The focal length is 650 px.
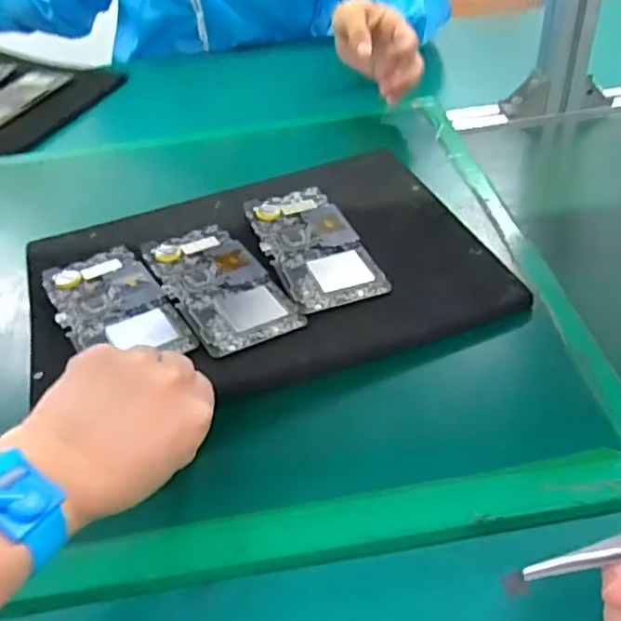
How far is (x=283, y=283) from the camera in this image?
0.485 meters

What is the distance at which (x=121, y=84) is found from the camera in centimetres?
87.8

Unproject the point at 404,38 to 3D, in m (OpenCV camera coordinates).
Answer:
(0.092, -0.264, 0.634)

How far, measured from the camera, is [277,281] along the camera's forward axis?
1.597ft

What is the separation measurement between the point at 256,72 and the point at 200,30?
0.305 feet

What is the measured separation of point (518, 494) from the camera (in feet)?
1.203

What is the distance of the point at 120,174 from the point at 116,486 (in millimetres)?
527

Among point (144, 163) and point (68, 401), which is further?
point (144, 163)

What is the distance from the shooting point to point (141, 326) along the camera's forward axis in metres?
0.457

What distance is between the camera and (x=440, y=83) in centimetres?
87.1

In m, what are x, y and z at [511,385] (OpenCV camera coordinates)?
(0.130, 0.048, 0.422)

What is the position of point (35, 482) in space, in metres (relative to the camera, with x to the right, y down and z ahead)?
(-0.118, 0.074, 0.280)

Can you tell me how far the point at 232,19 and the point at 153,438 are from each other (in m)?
0.725

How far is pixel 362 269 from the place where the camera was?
0.489 metres

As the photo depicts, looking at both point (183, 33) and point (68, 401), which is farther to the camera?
point (183, 33)

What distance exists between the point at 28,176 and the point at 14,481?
1.817ft

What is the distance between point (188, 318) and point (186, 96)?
520 mm

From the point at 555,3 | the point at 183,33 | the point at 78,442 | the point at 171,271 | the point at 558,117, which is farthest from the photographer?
the point at 183,33

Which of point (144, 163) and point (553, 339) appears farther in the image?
point (144, 163)

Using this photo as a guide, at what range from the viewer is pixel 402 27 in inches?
24.99

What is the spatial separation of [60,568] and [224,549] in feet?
0.282

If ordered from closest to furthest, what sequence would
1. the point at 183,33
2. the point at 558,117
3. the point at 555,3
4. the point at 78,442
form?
the point at 78,442 < the point at 555,3 < the point at 558,117 < the point at 183,33

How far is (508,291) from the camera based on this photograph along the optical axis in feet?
1.551
